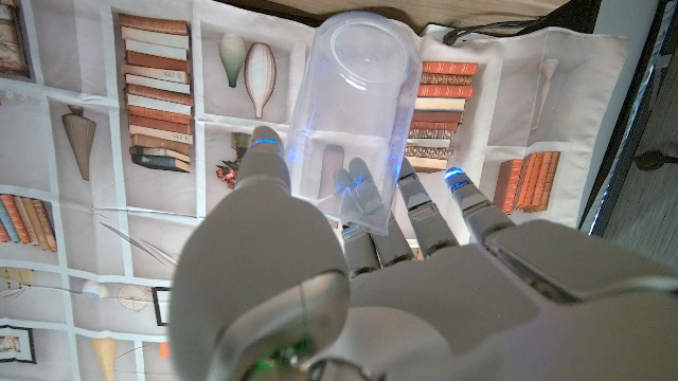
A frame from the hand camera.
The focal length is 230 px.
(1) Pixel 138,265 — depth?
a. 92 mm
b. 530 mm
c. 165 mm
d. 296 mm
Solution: b
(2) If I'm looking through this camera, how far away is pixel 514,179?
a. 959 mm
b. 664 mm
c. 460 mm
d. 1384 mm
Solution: c
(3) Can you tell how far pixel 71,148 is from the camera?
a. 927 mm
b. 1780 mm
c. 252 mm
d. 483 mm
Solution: d
